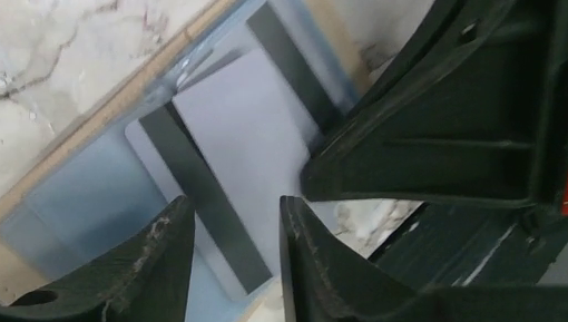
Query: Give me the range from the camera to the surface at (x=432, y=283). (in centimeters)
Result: Somewhere near 27.9 cm.
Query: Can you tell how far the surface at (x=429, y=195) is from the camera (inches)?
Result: About 7.0 in.
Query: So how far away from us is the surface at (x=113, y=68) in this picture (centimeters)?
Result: Its depth is about 15.5 cm.
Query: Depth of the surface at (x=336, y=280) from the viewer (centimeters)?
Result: Roughly 8.3 cm.
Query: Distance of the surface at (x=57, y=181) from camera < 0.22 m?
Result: yes
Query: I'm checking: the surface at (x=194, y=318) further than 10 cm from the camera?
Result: yes
